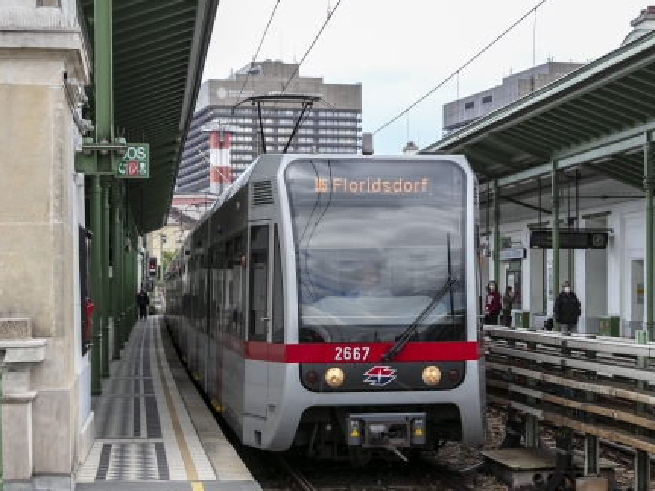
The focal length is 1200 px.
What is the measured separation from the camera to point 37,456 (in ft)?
31.4

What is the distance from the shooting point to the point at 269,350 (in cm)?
1113

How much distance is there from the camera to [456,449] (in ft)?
49.3

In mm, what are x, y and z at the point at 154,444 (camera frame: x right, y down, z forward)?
(-1835, 2113, 12827)

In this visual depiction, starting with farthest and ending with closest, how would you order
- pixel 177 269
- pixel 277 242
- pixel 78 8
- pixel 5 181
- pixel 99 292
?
pixel 177 269, pixel 99 292, pixel 78 8, pixel 277 242, pixel 5 181

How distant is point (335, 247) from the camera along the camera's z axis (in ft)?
36.4

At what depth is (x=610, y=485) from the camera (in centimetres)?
1117

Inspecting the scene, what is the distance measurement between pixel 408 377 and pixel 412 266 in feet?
3.37

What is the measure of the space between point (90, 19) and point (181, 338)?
1085 cm

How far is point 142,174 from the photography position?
12.8 metres

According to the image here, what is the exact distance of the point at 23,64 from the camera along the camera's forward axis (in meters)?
9.51

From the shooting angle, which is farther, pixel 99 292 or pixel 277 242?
pixel 99 292

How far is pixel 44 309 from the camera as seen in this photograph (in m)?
9.52

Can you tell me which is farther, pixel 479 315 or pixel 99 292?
pixel 99 292

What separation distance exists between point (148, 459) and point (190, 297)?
10.2 m

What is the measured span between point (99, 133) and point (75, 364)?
2.79 meters

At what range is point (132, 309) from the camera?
173 feet

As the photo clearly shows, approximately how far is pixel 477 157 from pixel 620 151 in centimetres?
722

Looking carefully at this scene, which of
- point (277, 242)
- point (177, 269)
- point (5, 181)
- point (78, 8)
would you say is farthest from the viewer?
point (177, 269)

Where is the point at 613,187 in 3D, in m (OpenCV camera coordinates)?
(8.40, -1.70, 35.06)

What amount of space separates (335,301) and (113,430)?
4.29m

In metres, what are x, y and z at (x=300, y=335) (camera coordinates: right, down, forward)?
(-0.25, 0.81, 10.83)
